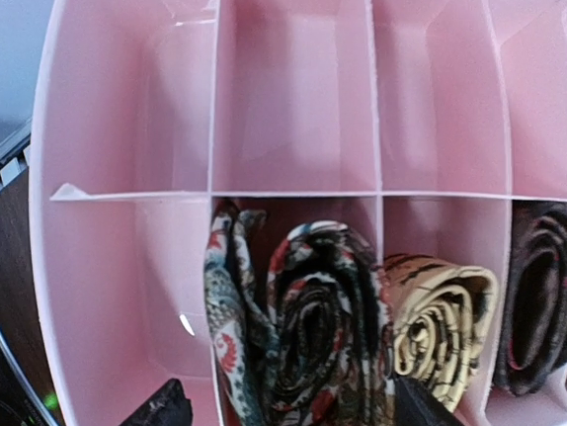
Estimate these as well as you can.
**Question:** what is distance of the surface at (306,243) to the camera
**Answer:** 118 millimetres.

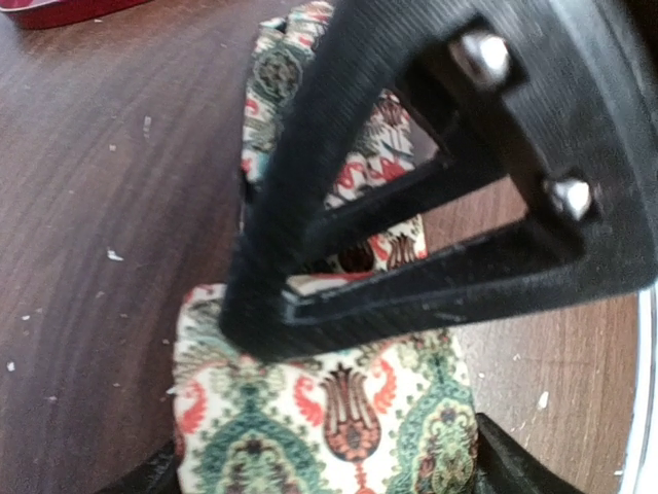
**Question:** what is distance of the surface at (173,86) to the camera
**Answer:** 147 millimetres.

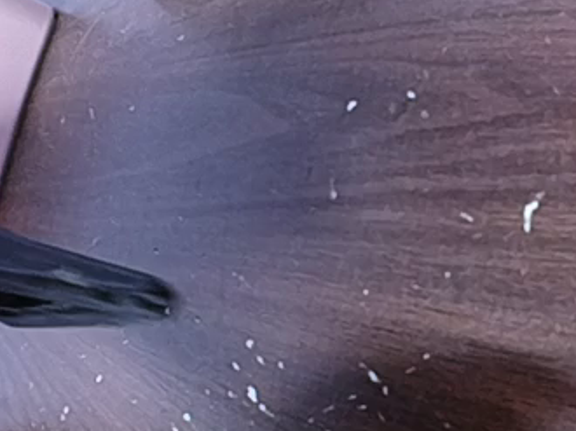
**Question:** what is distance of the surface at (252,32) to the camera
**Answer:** 217 millimetres.

